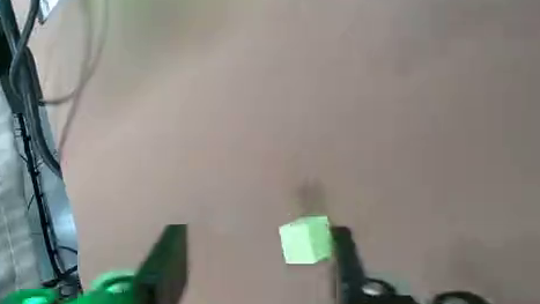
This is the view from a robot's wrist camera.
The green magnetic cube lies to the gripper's right.
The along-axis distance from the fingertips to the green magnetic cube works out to 6.4 cm.
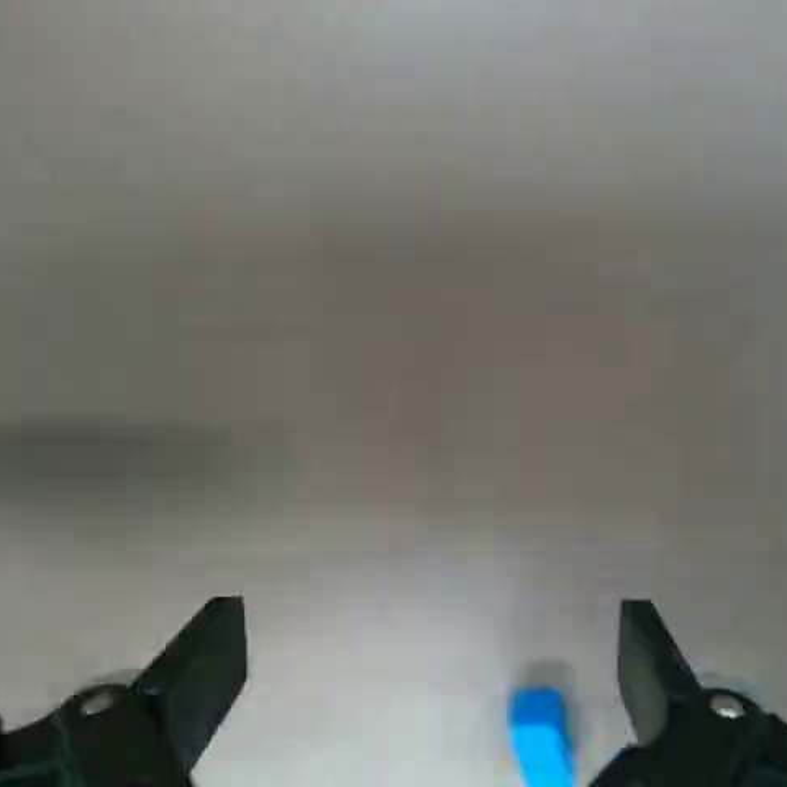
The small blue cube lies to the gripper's right.
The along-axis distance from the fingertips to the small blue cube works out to 9.9 cm.
